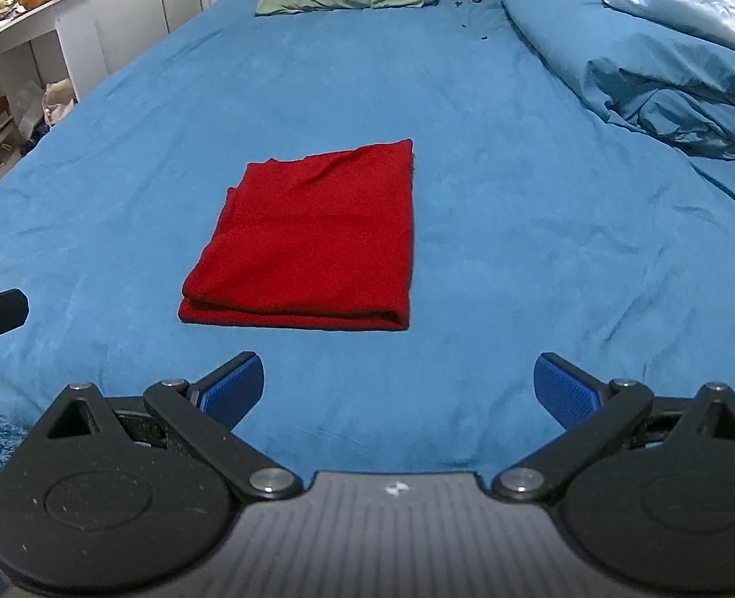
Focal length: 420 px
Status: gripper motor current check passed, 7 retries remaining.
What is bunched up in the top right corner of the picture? It is a rumpled blue blanket or cover.
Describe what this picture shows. An open two-fingered gripper is held over a bed with a blue sheet, where a folded red cloth lies, with a rumpled blue cover to the right and part of a white piece of furniture at the upper left.
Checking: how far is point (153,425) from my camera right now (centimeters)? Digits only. 8.5
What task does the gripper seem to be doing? It seems to be folding a piece of cloth, or about to handle one that is already folded.
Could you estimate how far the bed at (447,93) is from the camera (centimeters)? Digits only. 73.2
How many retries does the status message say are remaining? The status message says 7 retries are remaining.
